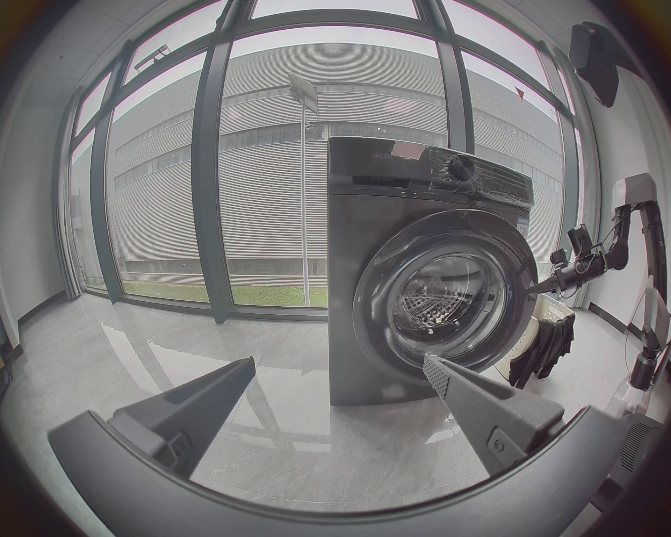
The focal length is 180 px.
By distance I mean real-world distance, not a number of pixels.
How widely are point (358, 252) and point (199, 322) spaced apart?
124.7 centimetres

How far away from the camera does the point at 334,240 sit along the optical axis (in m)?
0.383

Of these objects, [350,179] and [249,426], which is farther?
[249,426]

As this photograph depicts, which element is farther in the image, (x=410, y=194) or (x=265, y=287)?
(x=265, y=287)

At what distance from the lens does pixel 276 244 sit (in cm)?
105.7

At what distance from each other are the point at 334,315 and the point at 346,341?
87 millimetres

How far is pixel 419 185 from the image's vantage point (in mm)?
336

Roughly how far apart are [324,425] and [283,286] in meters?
0.820

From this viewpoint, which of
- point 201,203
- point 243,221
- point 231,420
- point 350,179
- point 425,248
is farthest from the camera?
point 243,221

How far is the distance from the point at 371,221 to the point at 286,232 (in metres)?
0.767

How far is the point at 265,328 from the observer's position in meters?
1.051

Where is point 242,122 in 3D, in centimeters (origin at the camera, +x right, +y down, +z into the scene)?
(-54.2, -85.7, 81.9)

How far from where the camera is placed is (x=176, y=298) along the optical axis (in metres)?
1.191

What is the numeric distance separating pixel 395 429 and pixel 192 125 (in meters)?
1.712

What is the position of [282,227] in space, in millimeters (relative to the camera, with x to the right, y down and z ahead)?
(-306, -239, 1026)

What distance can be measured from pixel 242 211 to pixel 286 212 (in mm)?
282

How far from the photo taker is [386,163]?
1.063 feet

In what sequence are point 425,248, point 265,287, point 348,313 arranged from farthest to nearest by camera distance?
point 265,287 → point 348,313 → point 425,248

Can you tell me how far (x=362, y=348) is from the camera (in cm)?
43.8

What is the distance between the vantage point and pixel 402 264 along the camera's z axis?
1.241 ft

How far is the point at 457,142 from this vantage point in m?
0.775

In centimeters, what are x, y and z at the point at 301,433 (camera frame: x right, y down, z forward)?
(-11.4, 56.2, 47.7)
